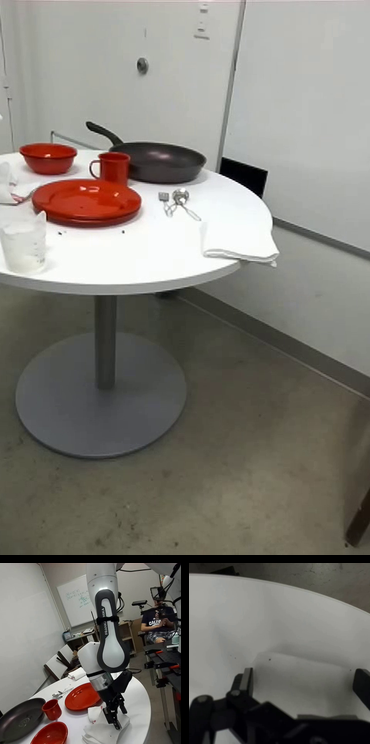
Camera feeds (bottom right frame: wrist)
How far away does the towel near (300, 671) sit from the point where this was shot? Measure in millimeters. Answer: It's roughly 184 mm from the lens.
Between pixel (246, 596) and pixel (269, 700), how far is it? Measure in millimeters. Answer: That's roughly 105 mm.
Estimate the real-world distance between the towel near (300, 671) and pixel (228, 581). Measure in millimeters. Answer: My estimate is 111 mm.
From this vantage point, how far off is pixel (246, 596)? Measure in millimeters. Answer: 178 mm, roughly.
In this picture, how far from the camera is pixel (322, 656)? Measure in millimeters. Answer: The camera is 201 mm from pixel (322, 656).
